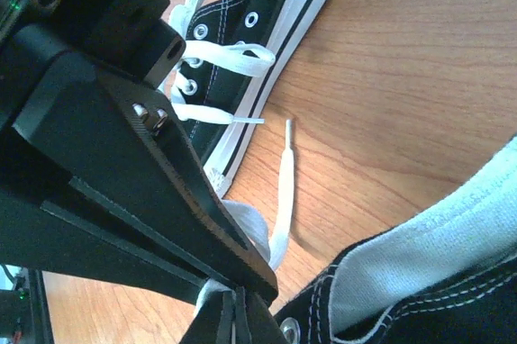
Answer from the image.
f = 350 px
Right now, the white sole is 0.13 metres from the gripper tips.
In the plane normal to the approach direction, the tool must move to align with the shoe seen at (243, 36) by 0.00 metres to the right and 0.06 metres up.
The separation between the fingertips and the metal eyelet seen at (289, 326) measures 0.02 metres.
